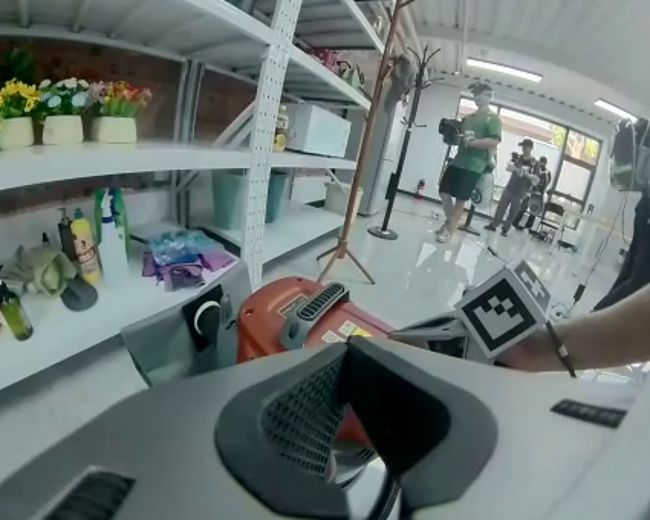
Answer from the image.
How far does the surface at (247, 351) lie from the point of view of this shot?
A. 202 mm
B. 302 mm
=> B
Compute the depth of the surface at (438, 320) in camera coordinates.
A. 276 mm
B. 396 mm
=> A
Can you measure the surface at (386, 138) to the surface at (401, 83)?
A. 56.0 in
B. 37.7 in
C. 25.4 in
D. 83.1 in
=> A
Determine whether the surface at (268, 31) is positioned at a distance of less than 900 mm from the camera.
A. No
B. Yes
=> B
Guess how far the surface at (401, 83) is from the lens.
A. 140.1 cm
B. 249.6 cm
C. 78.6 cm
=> C
